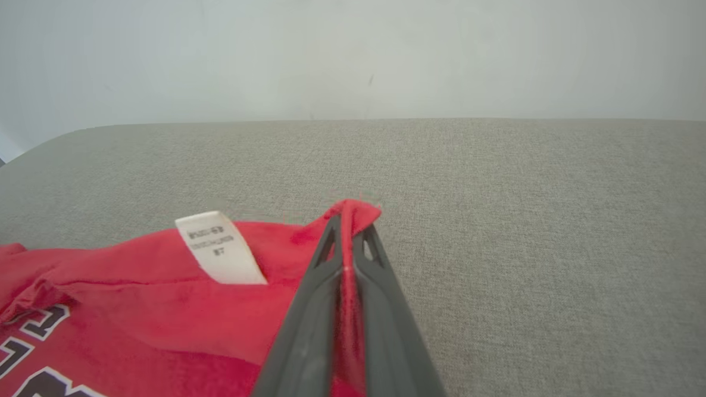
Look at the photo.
the surface at x=647, y=363 z distance from camera ... 12.3 cm
the surface at x=538, y=60 z distance from camera ... 42.4 cm
the surface at x=484, y=300 z distance from camera ... 15.7 cm
